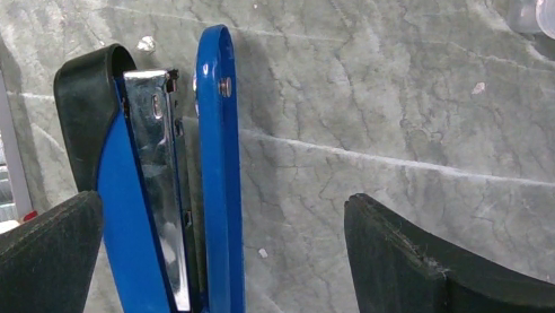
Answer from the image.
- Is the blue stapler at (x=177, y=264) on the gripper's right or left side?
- left
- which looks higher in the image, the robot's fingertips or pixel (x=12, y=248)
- the robot's fingertips
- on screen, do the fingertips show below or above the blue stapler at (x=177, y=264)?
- above
